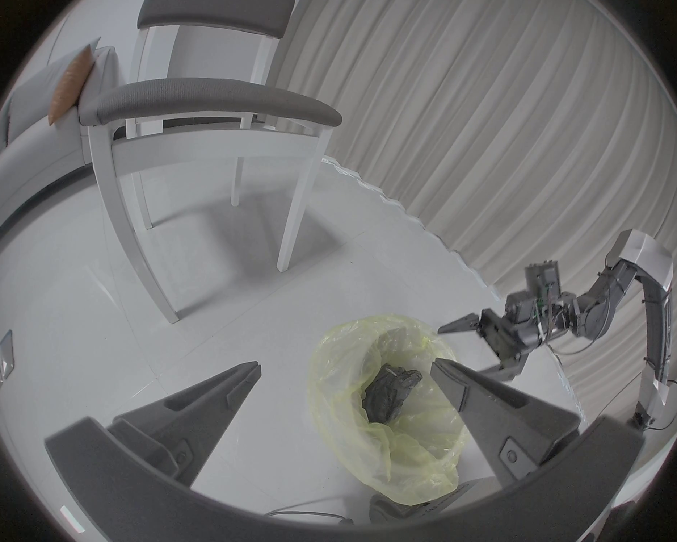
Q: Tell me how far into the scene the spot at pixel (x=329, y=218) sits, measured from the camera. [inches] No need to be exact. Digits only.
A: 34
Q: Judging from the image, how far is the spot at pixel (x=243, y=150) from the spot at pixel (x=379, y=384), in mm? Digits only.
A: 448
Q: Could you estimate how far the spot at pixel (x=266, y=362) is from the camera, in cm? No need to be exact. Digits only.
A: 39
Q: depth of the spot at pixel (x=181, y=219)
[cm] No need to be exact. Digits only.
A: 52
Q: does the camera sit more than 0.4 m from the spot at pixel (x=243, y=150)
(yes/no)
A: No.
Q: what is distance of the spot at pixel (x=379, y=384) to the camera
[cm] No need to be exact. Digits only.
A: 31
